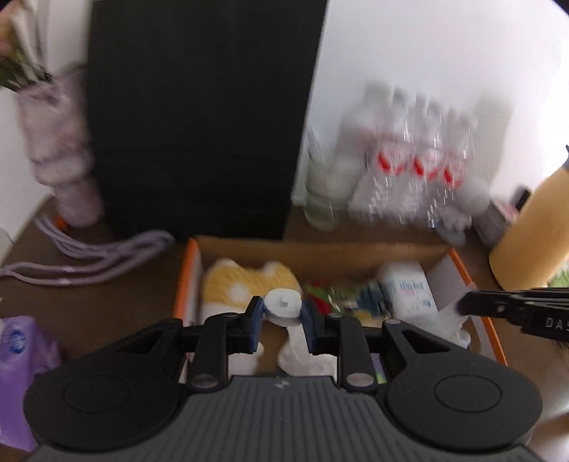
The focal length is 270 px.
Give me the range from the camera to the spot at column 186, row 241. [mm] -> It's about 350mm away.
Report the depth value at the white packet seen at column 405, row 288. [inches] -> Depth: 11.3in.
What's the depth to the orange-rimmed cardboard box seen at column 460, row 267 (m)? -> It's about 0.291m away.
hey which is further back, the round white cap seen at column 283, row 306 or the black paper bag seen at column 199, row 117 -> The black paper bag is more distant.
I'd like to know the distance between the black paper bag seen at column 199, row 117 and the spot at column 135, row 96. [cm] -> approx 7.9cm
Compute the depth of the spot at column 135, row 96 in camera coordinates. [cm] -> The spot at column 135, row 96 sits about 22.0cm away.
